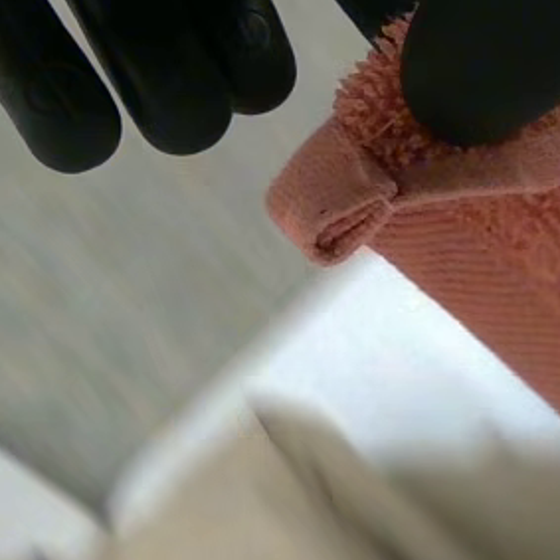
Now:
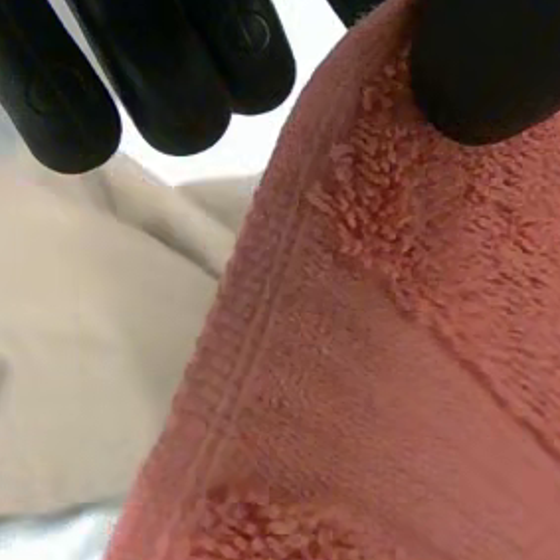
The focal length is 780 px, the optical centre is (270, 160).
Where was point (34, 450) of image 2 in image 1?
out of view
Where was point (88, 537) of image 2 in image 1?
out of view
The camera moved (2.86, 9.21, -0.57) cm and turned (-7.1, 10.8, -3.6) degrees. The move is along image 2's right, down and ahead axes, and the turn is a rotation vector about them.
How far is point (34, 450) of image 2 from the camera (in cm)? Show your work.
In image 1: out of view, so can't triangulate
Depth: about 24.8 cm
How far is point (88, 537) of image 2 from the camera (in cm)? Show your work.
In image 1: out of view, so can't triangulate
Depth: about 23.5 cm
